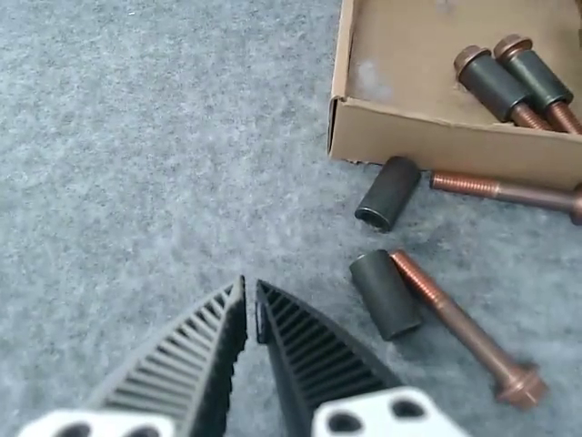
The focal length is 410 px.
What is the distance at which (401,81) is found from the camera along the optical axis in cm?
22.2

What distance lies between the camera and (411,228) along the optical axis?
18.3cm

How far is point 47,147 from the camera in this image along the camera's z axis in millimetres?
210

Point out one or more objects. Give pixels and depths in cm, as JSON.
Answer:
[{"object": "loose sleeve", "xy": [388, 193], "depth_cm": 17.6}, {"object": "bare bolt", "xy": [500, 189], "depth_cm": 18.4}]

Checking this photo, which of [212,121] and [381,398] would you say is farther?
[212,121]

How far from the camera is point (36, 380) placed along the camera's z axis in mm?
165

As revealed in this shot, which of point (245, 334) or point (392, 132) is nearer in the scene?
point (245, 334)

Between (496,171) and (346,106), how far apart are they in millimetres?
77

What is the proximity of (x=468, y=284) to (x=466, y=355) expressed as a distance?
29 mm

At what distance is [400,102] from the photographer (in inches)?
8.48

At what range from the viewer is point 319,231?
0.19 m

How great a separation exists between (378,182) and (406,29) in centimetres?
11.1

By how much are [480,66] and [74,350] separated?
22.6 cm

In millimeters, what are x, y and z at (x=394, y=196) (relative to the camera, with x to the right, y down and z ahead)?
(47, -9, 175)

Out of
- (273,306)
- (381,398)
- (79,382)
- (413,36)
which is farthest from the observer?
(413,36)

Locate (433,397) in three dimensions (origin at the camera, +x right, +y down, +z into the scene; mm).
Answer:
(56, 68, 156)

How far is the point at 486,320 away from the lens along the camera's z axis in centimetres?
16.8

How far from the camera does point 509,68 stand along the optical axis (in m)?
0.21
